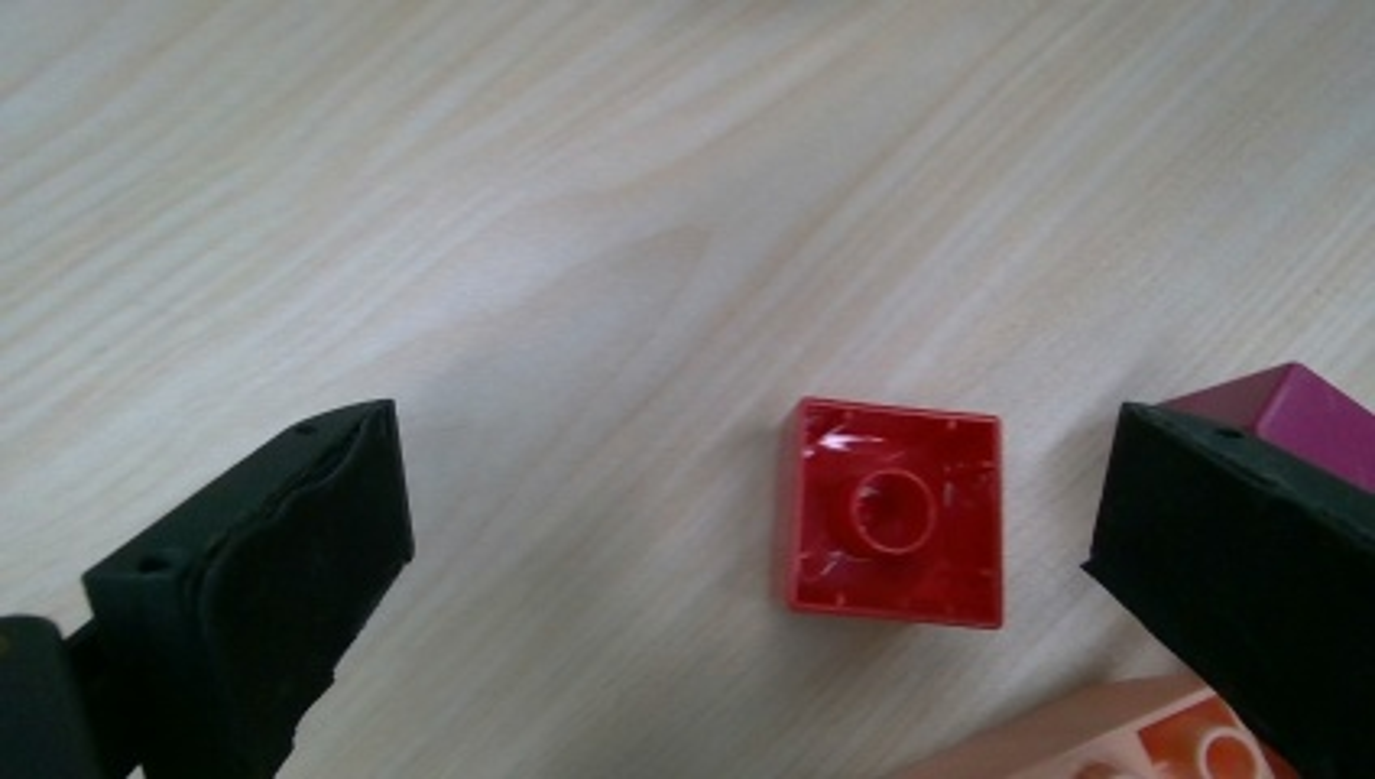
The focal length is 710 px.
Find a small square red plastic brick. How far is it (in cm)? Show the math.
Pixel: (896, 514)
Endpoints: (787, 503), (1000, 522)
Span in the image = √((1000 − 787)² + (522 − 503)²) = 214 px
Actual span ≈ 3.3 cm
Distance = focal length × actual span / span in the image = 710 × 3.3 / 214 = 10.9 cm
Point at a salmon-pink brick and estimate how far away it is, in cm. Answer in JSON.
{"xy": [1162, 738], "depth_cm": 10.2}
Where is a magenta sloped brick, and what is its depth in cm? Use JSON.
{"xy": [1308, 417], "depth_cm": 10.0}
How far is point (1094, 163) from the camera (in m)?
0.145
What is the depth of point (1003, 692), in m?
0.121
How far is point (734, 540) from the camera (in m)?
0.126
